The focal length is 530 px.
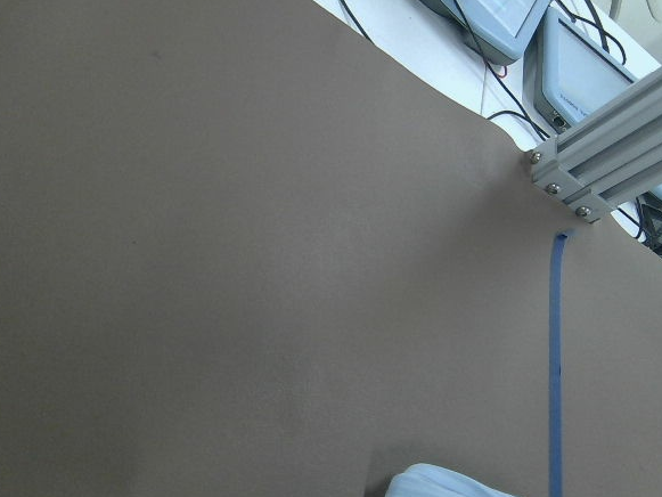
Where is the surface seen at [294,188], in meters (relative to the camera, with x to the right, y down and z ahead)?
(-0.019, -0.030, 0.270)

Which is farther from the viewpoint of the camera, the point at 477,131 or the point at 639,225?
the point at 639,225

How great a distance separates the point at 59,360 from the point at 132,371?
25mm

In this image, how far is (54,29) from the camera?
9.30 inches

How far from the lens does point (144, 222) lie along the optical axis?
0.22m

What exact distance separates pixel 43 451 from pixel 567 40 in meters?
0.80

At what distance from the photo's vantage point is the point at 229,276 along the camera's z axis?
23.0 cm

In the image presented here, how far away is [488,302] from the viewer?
1.020 feet

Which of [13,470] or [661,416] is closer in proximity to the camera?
[13,470]

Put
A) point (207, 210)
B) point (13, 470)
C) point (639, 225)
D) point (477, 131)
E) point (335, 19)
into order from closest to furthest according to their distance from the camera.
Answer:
1. point (13, 470)
2. point (207, 210)
3. point (335, 19)
4. point (477, 131)
5. point (639, 225)

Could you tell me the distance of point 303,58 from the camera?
0.32 metres

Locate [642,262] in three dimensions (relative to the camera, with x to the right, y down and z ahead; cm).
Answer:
(25.2, 1.2, 42.9)

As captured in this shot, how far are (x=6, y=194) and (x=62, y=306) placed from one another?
1.87 inches

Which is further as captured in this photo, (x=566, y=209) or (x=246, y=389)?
(x=566, y=209)

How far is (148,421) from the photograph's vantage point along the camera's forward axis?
18.9 centimetres

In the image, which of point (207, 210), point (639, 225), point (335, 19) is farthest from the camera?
point (639, 225)

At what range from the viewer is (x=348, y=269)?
266 mm

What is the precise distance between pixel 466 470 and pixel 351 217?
5.43 inches

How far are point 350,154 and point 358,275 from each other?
75 mm

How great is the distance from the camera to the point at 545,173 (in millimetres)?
376

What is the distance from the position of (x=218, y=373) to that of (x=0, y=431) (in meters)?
0.07

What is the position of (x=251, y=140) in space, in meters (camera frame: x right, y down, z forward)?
(-0.040, -0.054, 0.269)

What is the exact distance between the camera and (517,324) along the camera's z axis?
0.32 metres
